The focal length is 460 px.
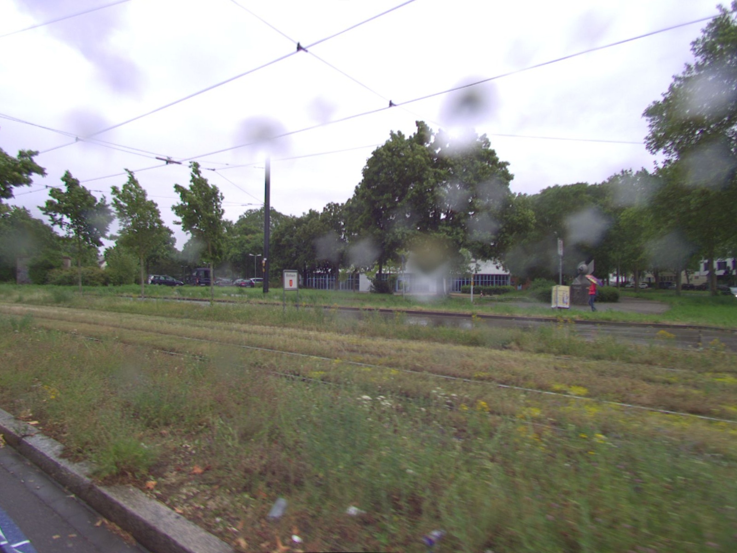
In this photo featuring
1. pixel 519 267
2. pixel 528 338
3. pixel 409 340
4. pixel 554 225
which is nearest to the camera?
pixel 528 338

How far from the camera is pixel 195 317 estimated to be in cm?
1674

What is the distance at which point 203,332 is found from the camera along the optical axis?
12.0 metres

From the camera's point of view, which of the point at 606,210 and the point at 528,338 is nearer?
the point at 528,338

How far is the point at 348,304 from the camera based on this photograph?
78.6 ft

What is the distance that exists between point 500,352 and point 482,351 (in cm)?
35

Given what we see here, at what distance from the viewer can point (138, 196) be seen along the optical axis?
2204 cm

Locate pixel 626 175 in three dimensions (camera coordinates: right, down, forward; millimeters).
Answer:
(38425, -14623, 70372)

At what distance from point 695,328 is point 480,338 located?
864cm

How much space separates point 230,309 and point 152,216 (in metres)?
9.36

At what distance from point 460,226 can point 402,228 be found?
379 centimetres

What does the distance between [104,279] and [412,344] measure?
144 feet

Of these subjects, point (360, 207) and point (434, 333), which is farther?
point (360, 207)

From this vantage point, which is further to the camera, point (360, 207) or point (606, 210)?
point (606, 210)

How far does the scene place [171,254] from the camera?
59194mm

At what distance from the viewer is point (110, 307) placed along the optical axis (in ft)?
66.8

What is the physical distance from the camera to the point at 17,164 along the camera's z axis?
9.94 meters

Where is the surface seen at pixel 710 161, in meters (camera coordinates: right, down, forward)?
(24.54, -8.06, 34.14)

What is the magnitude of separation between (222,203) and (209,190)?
30.2 inches

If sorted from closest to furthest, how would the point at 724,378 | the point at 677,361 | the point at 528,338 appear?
the point at 724,378, the point at 677,361, the point at 528,338

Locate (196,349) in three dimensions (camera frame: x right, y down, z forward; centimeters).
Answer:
(-345, 142, 907)

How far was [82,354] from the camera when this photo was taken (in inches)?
301

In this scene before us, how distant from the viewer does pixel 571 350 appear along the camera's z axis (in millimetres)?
9370
